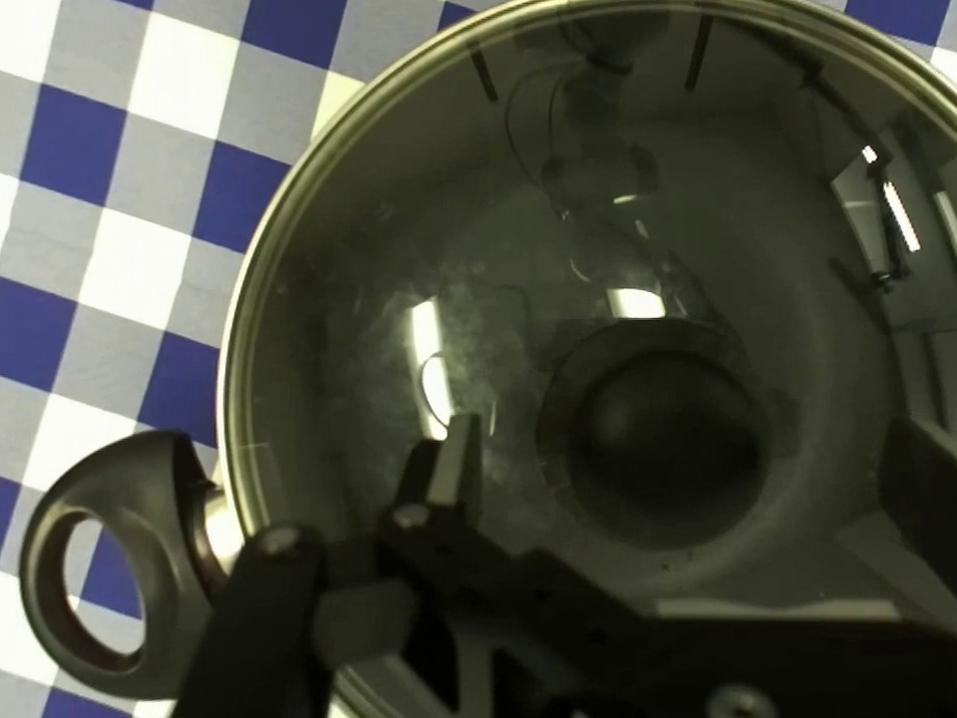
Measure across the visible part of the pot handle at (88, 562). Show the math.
True size ≈ 5.7 cm
Edge pixels: (20, 560), (207, 566)
Apparent size = √((207 - 20)² + (566 - 560)²) = 187 px
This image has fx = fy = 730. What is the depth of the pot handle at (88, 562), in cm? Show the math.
Depth = focal length × true size / apparent size = 730 × 5.7 / 187 = 22.3 cm
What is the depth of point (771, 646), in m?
0.09
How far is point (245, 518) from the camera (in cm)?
23.1
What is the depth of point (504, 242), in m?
0.30
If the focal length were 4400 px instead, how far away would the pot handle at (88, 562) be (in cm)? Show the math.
Depth = focal length × true size / apparent size = 4400 × 5.7 / 187 = 134.1 cm
